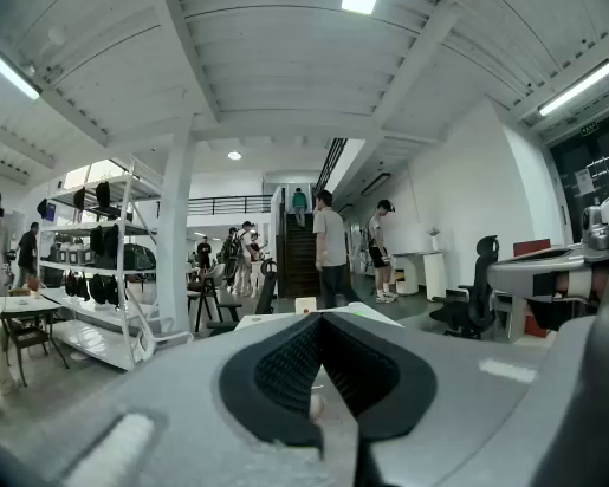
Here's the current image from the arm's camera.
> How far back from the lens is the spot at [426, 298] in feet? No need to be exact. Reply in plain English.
8 ft.
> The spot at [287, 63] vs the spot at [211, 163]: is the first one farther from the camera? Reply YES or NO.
NO
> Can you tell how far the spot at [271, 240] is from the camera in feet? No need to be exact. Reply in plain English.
12 ft.
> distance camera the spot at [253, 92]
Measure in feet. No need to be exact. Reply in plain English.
5 ft from the camera.
